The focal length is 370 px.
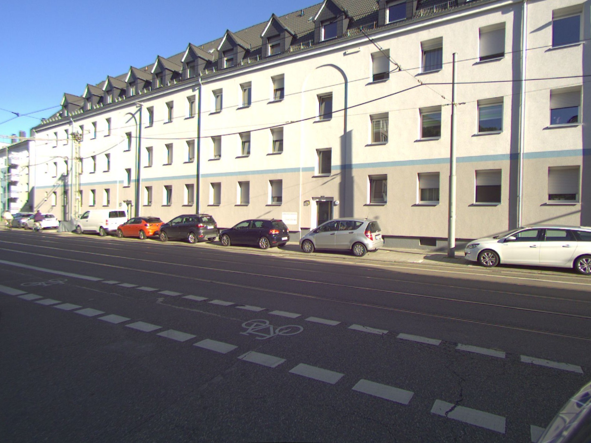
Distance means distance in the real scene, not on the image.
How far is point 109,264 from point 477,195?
50.0 ft

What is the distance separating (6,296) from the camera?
6907 mm

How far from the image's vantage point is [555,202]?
49.5 feet

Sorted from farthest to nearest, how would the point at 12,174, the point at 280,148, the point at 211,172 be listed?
the point at 12,174 → the point at 211,172 → the point at 280,148

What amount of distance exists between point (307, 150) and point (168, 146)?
42.2 feet

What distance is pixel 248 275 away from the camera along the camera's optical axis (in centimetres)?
939

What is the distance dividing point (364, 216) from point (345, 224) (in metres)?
0.87

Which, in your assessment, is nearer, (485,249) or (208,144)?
(485,249)

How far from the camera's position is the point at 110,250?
50.1 ft

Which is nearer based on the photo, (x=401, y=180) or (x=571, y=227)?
(x=571, y=227)

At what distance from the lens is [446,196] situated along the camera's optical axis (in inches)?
680

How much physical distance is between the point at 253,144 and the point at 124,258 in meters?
12.6

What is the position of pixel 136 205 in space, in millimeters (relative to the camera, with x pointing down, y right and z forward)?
(-1317, -13195, 30151)

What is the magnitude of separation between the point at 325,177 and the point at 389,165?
369 cm

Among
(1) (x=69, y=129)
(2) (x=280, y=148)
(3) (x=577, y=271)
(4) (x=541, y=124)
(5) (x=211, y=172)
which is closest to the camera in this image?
(3) (x=577, y=271)

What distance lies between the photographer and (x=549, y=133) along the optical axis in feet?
49.8

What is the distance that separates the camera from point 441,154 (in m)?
17.3

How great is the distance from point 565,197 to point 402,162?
677cm

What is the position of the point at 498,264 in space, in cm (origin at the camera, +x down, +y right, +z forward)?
(147, 715, 1308)

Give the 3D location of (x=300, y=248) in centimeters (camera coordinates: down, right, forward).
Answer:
(130, 23, 1848)

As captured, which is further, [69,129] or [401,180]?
[69,129]

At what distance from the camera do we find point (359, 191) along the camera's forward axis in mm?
19500

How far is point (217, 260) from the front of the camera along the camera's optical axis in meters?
12.3
